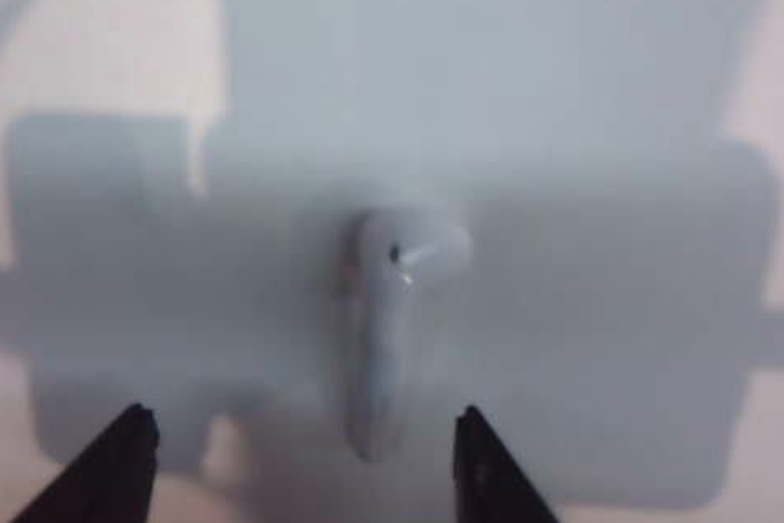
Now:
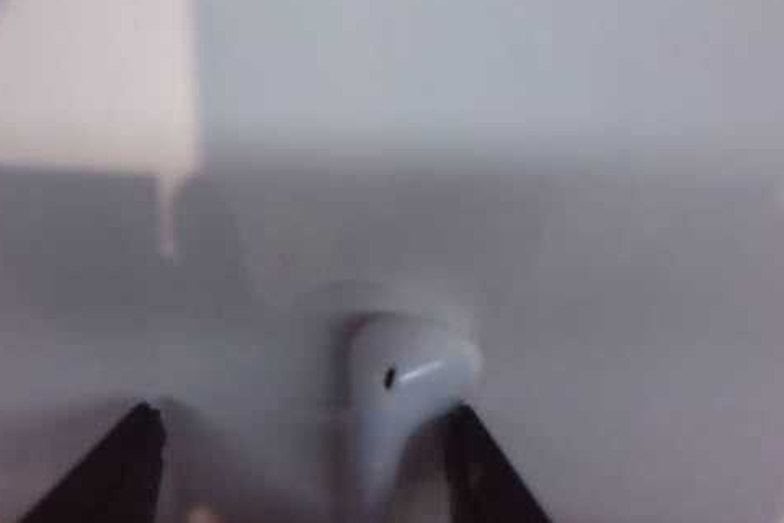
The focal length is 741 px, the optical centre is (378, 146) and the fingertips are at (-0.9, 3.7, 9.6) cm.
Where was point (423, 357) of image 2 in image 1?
[422, 238]
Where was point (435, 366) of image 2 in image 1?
[431, 249]
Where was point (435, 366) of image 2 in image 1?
[431, 249]
